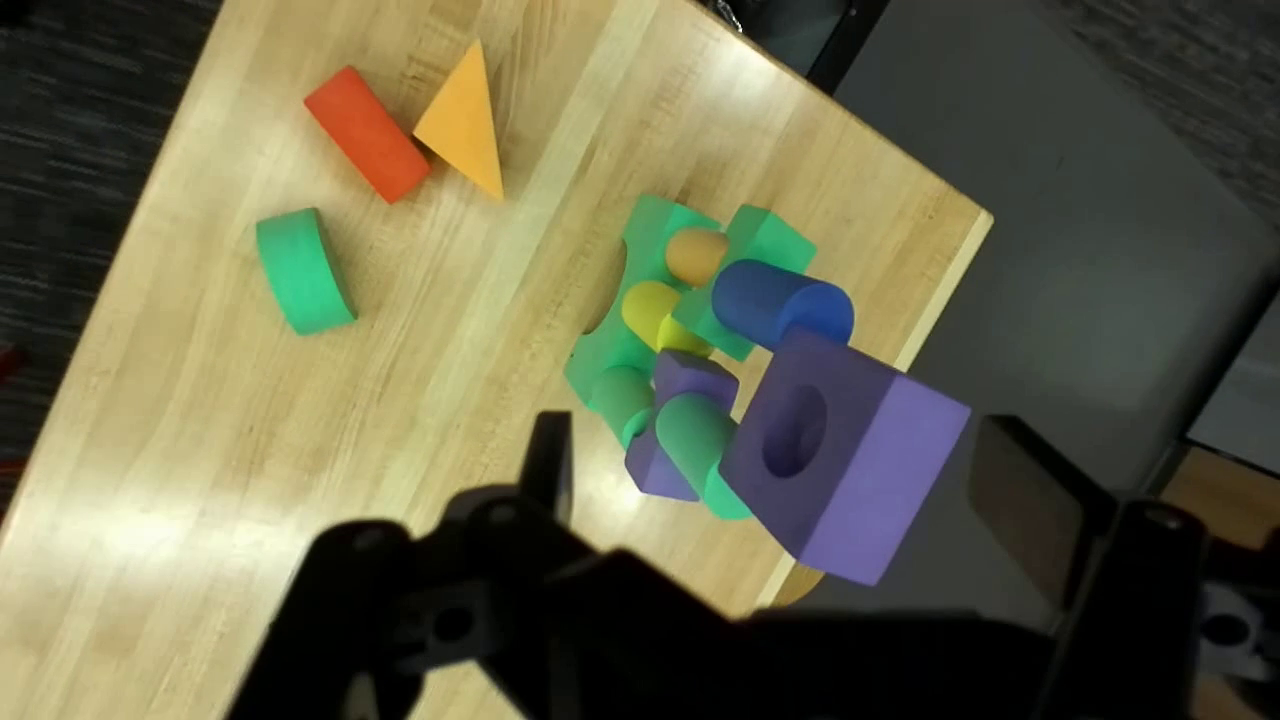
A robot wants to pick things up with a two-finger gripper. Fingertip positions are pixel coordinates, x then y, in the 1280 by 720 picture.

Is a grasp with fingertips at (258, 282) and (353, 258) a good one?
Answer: Yes

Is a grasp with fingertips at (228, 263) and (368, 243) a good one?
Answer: Yes

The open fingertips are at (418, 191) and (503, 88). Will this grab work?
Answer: No

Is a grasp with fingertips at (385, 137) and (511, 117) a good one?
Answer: No

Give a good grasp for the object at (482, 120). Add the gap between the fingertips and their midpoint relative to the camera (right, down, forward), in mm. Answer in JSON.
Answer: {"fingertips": [[408, 116], [506, 162]], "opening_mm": 69, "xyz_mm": [-122, -149, 494]}

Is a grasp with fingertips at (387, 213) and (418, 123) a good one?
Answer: No

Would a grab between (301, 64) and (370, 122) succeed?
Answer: No

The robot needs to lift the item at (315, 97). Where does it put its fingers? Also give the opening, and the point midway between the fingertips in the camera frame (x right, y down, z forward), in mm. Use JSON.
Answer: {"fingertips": [[339, 158], [400, 114]], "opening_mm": 48, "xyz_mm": [-175, -145, 475]}

